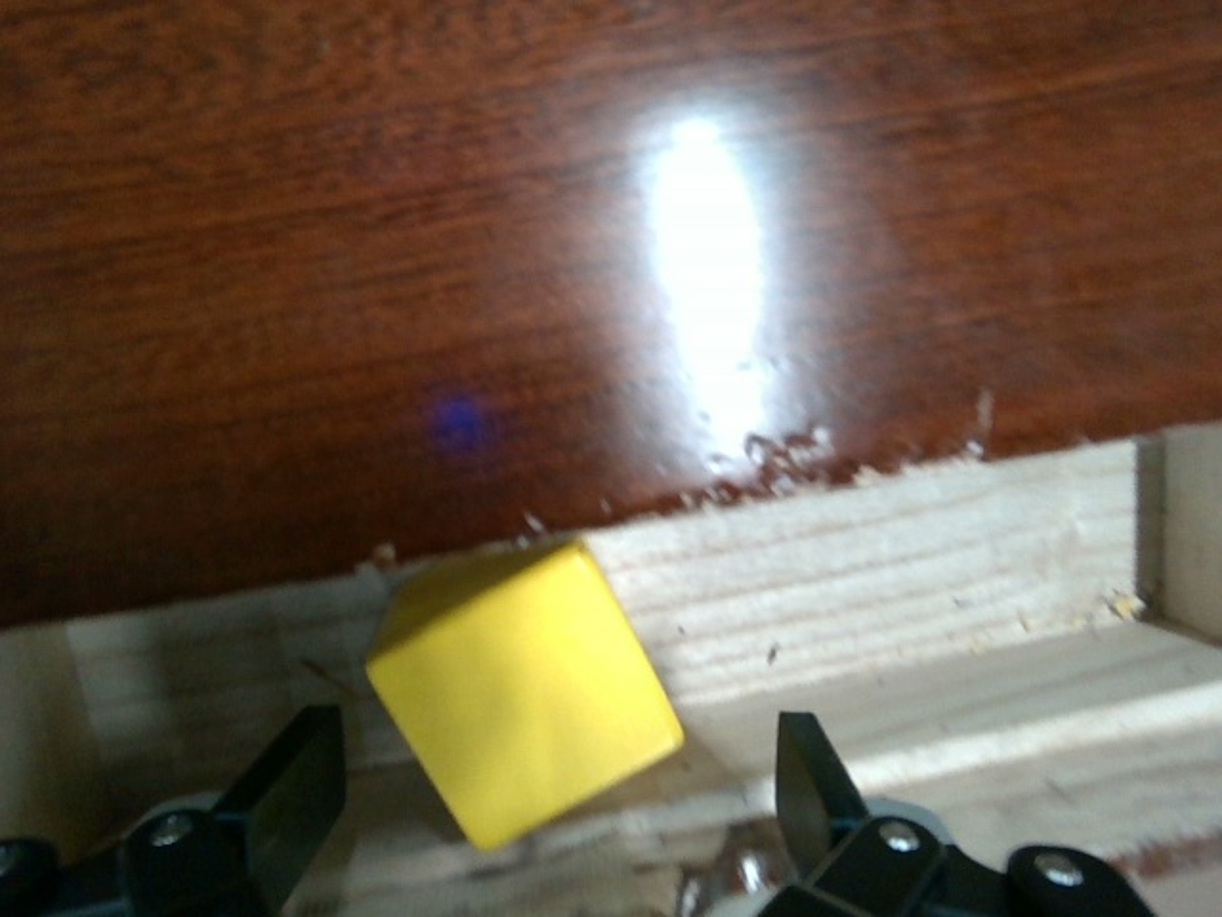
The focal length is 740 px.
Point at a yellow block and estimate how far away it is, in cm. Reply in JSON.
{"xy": [510, 669], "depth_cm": 13.2}
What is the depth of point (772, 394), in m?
0.105
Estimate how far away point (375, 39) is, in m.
0.092
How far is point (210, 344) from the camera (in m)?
0.094
